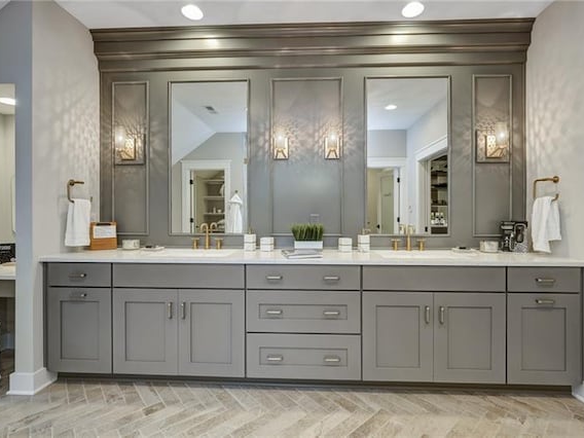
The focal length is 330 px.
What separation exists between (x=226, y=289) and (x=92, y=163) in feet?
5.57

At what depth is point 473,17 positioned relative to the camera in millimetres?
2597

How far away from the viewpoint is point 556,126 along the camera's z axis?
234 centimetres

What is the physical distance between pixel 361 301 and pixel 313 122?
1.55 m

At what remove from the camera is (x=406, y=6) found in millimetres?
2447

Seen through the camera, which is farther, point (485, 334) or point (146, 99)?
point (146, 99)

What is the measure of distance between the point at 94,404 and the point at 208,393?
70 cm

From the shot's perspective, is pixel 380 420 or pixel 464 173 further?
pixel 464 173

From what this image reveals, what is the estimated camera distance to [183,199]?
2.94 metres

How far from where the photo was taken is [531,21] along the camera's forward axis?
2.59 meters

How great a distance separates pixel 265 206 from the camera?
114 inches

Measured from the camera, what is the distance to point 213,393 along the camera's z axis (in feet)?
7.29

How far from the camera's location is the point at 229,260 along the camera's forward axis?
88.1 inches

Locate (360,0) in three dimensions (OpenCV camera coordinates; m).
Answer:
(0.50, -1.61, 2.43)

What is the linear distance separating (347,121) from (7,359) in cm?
343

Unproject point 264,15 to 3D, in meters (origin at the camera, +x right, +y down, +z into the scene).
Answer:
(-0.21, -1.60, 2.62)

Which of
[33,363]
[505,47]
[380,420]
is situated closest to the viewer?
[380,420]

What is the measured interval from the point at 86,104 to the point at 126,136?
1.22 ft

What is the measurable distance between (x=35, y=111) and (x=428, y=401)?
3242 mm

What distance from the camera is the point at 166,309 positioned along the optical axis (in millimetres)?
2287

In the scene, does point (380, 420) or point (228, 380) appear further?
point (228, 380)

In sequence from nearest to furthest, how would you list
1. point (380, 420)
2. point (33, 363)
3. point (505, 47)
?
point (380, 420) < point (33, 363) < point (505, 47)

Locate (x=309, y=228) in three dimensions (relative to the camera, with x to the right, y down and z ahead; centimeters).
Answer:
(15, 8, 271)
